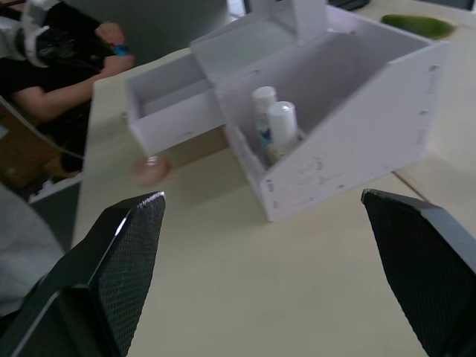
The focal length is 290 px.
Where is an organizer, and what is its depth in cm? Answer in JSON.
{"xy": [366, 85], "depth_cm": 24.6}
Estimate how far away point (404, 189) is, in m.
0.31
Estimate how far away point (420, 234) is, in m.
0.07
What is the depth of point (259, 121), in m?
0.32
